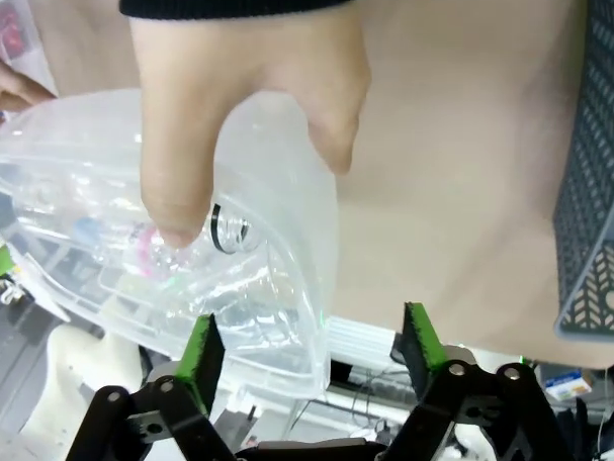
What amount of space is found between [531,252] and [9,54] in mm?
774

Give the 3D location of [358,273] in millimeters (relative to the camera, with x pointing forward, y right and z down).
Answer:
(487, 69, 58)

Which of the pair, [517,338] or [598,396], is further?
[598,396]

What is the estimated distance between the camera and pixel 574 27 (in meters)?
0.194

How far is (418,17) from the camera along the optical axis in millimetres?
241

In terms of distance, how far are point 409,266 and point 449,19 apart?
29.5cm

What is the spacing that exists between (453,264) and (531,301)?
0.131 metres

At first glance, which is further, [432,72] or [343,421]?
[343,421]

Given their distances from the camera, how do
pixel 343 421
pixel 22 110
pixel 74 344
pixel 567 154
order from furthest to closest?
pixel 343 421, pixel 74 344, pixel 567 154, pixel 22 110

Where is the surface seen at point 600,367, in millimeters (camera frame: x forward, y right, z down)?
(464, 519, 239)

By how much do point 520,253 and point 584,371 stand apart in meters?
1.506

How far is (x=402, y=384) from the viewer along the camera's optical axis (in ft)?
3.325

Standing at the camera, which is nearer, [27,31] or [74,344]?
[27,31]

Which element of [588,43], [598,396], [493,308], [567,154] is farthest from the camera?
[598,396]

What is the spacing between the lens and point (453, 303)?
1.534 ft

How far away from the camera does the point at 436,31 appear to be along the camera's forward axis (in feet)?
0.801

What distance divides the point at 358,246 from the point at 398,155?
14.4 cm

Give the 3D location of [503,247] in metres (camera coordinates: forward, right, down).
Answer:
(0.372, 0.220, 0.018)

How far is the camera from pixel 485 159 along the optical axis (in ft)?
1.013

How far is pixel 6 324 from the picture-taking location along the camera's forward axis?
3324 mm

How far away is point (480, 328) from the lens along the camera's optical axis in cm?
48.7

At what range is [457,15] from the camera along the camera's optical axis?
22.9cm

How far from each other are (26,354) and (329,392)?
3851 mm
